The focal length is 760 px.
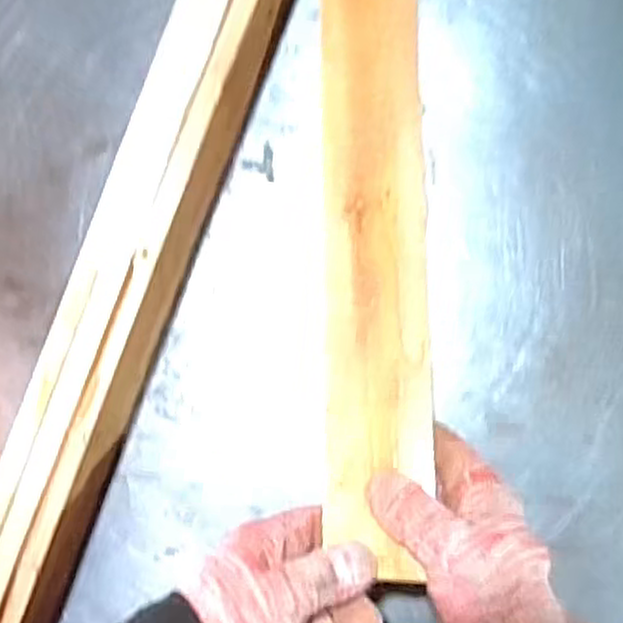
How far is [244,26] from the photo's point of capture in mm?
472

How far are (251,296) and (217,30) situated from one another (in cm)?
16.0

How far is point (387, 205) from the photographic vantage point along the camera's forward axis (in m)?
0.44

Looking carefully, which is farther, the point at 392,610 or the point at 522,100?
the point at 522,100

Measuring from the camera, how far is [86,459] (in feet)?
1.46

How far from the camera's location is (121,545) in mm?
484

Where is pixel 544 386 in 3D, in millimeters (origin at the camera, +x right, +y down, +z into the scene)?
(149, 49, 484)

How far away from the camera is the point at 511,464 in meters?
0.47

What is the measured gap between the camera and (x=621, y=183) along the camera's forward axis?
19.84 inches

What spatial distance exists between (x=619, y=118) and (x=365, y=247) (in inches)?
8.10

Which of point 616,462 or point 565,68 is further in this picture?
point 565,68

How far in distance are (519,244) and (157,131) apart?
0.23 metres

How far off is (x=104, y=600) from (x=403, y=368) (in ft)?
0.82

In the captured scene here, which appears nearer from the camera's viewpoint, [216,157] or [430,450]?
[430,450]

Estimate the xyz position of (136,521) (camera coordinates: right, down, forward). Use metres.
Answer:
(-0.115, 0.139, 0.488)

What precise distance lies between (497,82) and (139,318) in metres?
0.28

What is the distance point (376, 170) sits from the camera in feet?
1.47

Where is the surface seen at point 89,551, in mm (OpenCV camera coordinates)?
(-147, 159, 489)

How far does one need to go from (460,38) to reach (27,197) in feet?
1.00

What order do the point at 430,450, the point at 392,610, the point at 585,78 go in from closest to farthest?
the point at 430,450
the point at 392,610
the point at 585,78

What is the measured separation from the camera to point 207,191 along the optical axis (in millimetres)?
507

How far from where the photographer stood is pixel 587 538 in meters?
0.47

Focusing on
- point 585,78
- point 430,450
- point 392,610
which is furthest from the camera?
point 585,78
